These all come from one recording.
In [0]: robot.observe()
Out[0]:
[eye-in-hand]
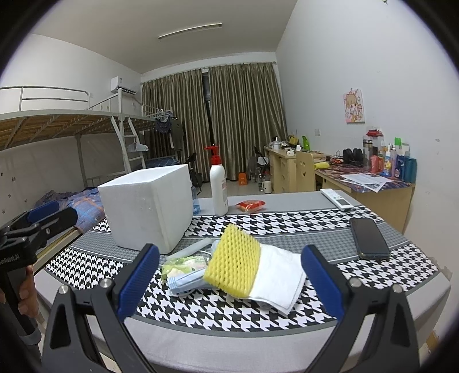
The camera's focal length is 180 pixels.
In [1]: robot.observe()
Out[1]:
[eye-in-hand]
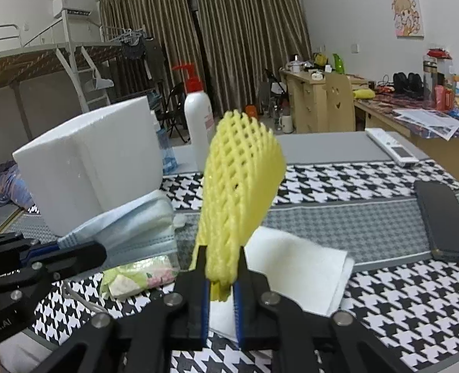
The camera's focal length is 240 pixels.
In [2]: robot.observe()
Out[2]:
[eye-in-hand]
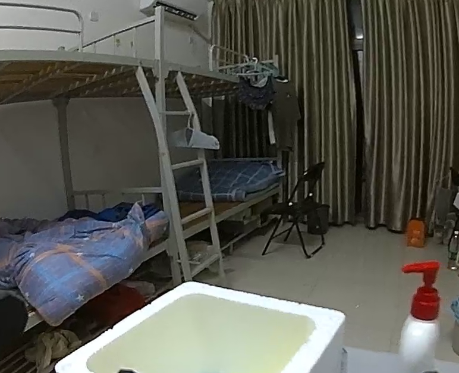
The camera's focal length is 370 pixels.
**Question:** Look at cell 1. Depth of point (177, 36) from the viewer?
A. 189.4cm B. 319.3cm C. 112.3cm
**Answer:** B.

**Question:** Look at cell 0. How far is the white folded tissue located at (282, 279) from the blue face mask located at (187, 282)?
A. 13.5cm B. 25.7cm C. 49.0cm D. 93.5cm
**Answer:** A.

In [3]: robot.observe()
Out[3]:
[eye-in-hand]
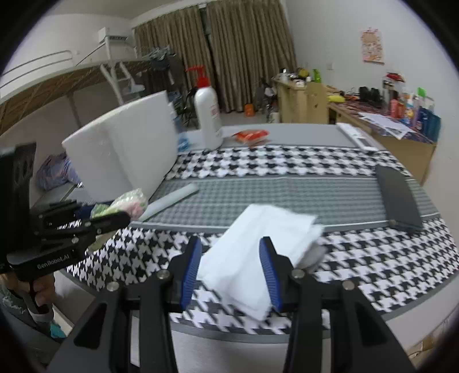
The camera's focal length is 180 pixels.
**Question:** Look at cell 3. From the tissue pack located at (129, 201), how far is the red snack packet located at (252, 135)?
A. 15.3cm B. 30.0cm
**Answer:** B.

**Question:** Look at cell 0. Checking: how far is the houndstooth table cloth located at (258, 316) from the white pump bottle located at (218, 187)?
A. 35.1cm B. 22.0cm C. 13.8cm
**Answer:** A.

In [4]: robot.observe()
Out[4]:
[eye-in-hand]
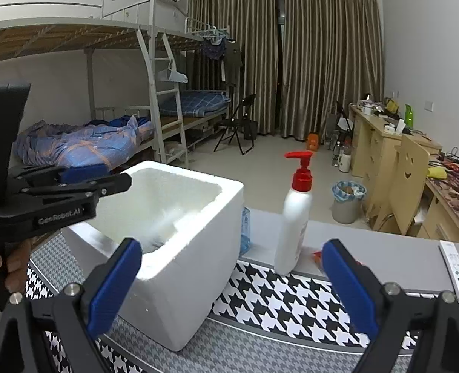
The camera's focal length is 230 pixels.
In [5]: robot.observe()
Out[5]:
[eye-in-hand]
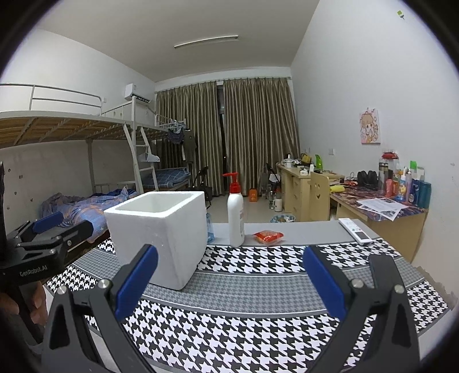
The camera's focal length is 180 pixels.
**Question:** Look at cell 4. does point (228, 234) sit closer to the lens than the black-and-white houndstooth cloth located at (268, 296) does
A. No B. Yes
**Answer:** B.

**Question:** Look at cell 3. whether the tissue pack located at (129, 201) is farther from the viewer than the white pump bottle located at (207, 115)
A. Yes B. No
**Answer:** B.

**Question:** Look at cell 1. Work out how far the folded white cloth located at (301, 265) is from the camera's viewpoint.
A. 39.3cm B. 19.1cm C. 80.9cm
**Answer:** B.

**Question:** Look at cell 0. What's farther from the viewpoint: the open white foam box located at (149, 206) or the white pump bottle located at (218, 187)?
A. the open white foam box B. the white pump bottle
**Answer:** B.

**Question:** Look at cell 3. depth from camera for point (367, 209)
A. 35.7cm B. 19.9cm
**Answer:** B.

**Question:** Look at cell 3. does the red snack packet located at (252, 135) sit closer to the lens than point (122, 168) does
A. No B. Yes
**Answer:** A.

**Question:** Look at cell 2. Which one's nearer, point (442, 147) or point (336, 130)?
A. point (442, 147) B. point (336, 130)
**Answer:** A.

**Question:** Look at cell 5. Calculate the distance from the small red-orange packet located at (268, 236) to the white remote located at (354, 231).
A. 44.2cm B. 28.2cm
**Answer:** B.

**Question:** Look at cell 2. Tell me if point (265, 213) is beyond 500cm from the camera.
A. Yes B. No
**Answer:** B.

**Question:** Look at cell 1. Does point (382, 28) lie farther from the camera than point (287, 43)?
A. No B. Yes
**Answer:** A.

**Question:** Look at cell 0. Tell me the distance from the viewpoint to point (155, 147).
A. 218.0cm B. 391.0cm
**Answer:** B.

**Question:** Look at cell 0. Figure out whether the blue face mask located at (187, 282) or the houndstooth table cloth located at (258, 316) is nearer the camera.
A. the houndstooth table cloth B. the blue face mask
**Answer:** A.

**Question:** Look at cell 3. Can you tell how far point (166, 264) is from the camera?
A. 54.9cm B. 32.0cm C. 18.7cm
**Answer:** C.

